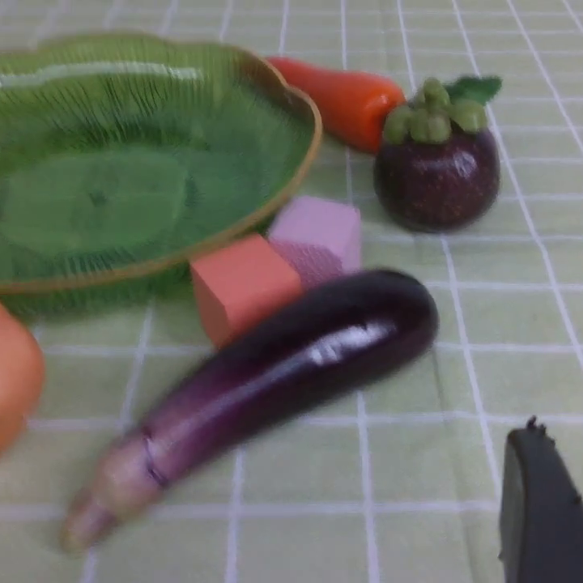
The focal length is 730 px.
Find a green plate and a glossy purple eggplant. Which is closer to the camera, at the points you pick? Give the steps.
Green plate: at (66, 163), depth ≈ 43.9 cm
Glossy purple eggplant: at (358, 329), depth ≈ 28.2 cm
Compare the depths: 28.2 < 43.9
Closer to the camera: glossy purple eggplant
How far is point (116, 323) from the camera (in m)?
0.339
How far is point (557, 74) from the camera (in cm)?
53.3
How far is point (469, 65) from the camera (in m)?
0.546
